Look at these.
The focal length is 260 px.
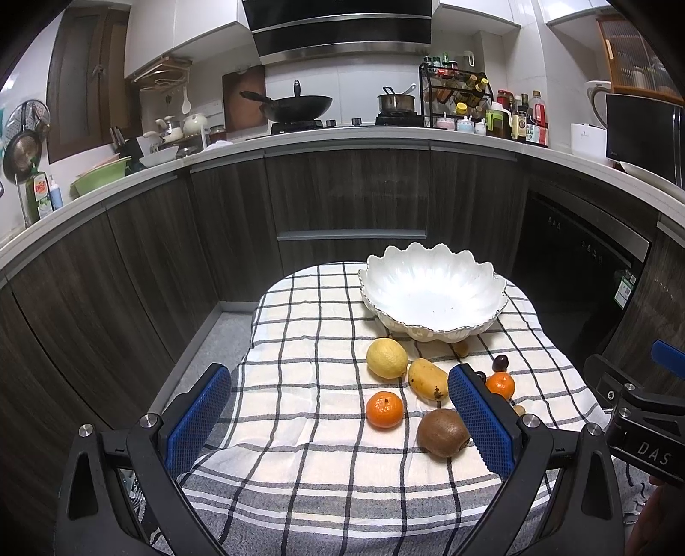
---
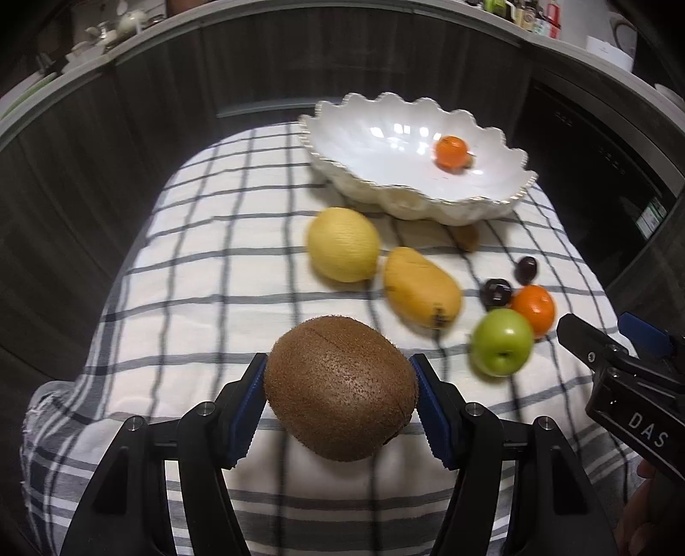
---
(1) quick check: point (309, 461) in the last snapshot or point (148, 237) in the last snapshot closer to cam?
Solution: point (309, 461) in the last snapshot
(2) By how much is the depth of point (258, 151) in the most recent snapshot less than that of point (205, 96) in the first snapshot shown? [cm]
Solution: 77 centimeters
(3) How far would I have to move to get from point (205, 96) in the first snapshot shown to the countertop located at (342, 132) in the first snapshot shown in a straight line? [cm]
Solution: 110 centimeters
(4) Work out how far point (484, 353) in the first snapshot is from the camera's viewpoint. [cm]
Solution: 38 centimeters
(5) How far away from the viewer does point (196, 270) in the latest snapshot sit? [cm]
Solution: 22 centimeters
